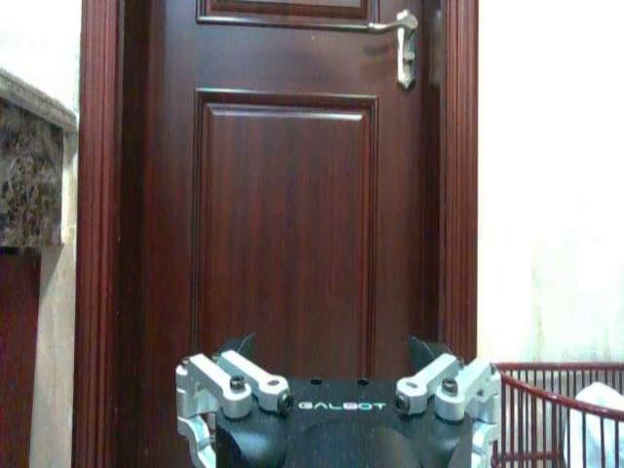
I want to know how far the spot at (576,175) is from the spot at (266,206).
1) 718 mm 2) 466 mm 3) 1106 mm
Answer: 1
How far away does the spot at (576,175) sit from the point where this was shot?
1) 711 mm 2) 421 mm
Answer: 1
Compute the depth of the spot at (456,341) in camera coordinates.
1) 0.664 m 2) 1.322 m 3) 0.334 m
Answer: 1
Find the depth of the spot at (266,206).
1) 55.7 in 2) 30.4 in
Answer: 2
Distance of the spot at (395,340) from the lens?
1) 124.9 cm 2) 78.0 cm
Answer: 2
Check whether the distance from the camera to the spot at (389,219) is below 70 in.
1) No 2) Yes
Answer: 2
